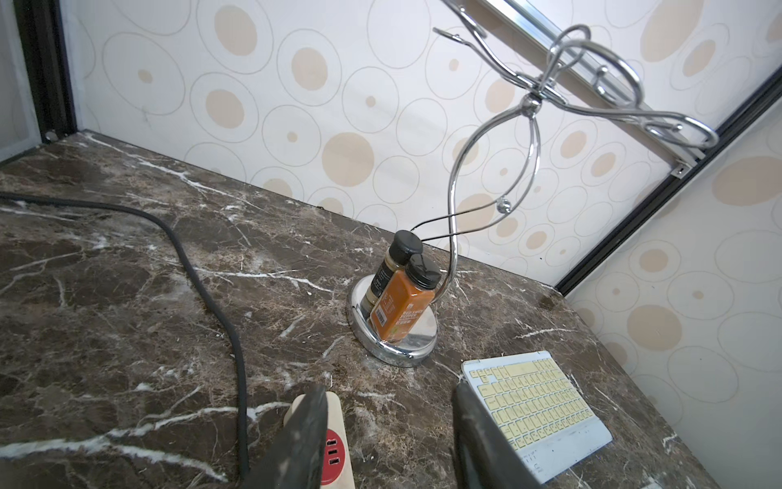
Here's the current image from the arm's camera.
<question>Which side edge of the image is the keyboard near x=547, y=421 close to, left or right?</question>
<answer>Right</answer>
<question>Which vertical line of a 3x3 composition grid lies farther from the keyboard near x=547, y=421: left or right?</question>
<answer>Left</answer>
